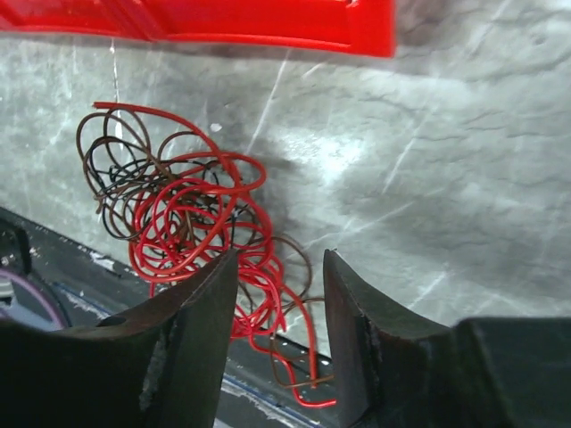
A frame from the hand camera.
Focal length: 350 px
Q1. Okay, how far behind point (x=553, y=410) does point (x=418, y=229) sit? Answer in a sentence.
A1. I'd say 5.8 in.

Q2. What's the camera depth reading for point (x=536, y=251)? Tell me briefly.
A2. 6.1 in from the camera.

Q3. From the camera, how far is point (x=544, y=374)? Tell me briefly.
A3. 1.2 in, roughly.

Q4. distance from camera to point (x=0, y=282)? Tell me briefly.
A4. Looks like 16.2 in.

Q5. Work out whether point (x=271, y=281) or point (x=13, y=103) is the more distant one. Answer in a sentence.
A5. Point (x=13, y=103) is further.

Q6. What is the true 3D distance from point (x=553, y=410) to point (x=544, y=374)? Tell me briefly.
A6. approx 0.1 in

